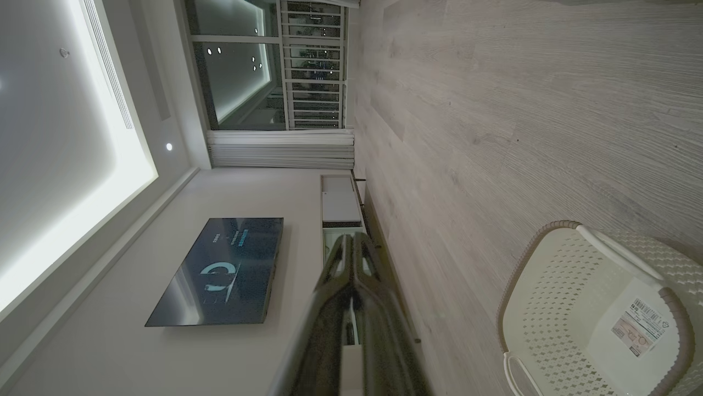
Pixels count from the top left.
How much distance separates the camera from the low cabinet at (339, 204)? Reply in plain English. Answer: Estimated at 2.49 m.
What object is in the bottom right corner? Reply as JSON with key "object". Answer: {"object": "basket"}
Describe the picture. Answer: A sideways view of a living room shows a dark gripper in front, a pale perforated basket on a wood-look floor, a wall-mounted television, a low cabinet and a curtained window.
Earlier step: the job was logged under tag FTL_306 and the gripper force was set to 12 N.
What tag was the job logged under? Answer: FTL_306
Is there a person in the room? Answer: No, there is no person in view.
